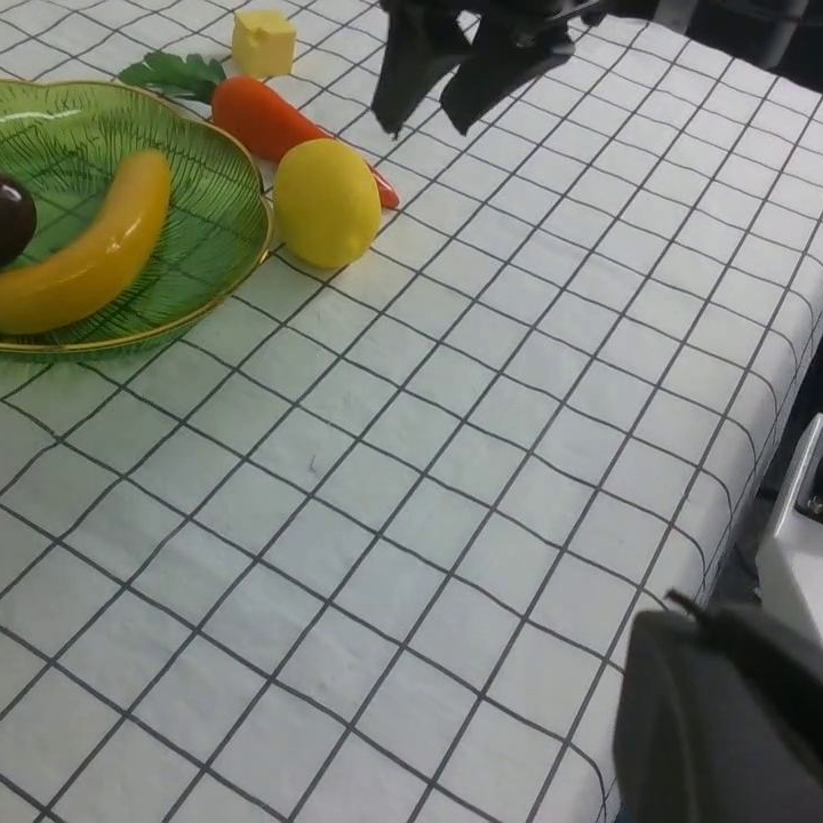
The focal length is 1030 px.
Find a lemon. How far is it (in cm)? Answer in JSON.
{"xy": [326, 196], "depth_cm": 59.0}
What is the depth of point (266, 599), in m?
0.479
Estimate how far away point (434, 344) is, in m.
0.618
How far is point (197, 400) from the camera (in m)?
0.562
